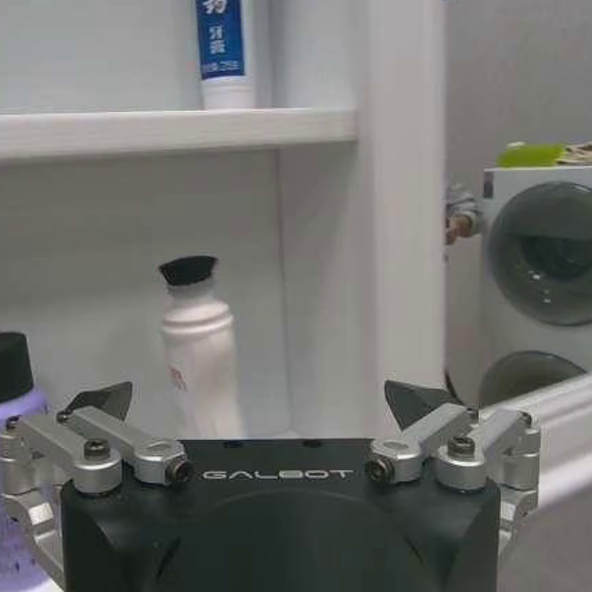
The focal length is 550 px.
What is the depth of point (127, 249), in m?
0.35
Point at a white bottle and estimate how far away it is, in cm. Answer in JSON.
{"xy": [198, 364], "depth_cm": 28.9}
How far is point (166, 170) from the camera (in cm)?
34.8
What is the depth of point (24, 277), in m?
0.32
